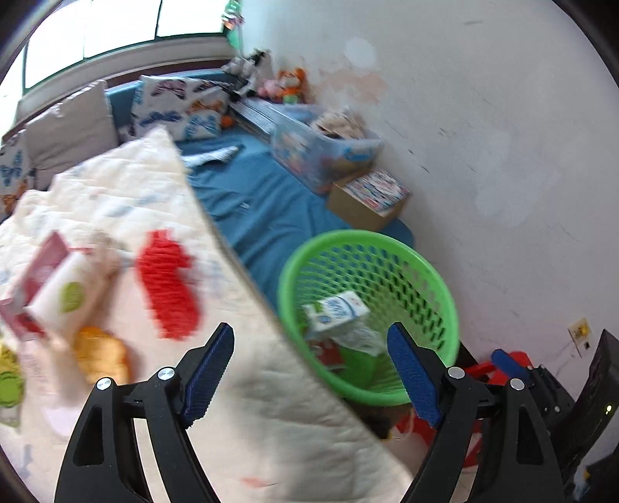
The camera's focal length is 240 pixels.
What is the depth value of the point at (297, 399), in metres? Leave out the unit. 0.175
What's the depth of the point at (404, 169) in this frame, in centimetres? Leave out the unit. 84.4
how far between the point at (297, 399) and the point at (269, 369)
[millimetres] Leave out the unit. 36
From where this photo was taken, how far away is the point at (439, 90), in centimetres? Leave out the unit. 57.6
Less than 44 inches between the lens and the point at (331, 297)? yes
